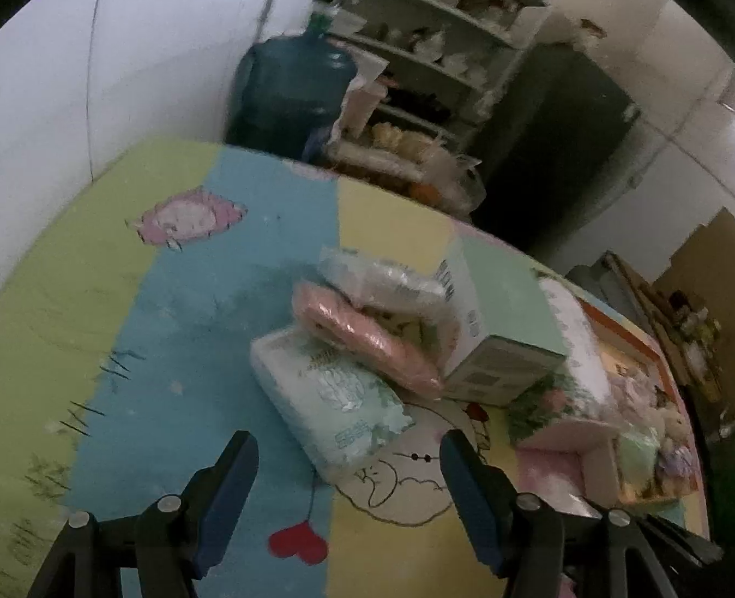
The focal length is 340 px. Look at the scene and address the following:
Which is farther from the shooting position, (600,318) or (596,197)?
(596,197)

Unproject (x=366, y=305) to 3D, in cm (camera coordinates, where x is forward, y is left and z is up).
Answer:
(17.2, 0.1, -0.4)

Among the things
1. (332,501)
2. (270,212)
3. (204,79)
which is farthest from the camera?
(204,79)

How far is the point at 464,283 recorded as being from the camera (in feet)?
0.623

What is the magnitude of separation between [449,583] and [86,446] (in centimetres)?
19.8

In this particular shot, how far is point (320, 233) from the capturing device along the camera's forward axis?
10.40 inches

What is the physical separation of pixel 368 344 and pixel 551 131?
1.883 meters

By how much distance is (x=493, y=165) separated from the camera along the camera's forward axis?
5.610 ft

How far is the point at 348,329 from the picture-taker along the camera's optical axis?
6.00 inches

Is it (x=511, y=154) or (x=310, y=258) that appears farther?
(x=511, y=154)

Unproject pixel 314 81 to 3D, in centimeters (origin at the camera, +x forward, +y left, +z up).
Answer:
(66.8, 11.5, 52.5)

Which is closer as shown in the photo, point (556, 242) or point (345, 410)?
point (345, 410)

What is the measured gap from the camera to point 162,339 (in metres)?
0.158

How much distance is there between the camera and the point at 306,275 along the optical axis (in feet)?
0.745

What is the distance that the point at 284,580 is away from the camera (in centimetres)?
10.3

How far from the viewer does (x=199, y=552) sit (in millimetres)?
51

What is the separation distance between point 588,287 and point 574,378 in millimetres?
1357

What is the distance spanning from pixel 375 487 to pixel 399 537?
0.097ft

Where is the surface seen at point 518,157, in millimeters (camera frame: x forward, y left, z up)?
(1591, -823, 800)

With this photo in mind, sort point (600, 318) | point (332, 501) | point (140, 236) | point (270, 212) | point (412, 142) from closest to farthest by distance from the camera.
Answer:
point (332, 501) < point (140, 236) < point (270, 212) < point (600, 318) < point (412, 142)

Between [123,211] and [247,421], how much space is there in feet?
0.649

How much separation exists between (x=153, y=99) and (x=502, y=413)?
0.505 meters

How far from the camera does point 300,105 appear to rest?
0.706 m
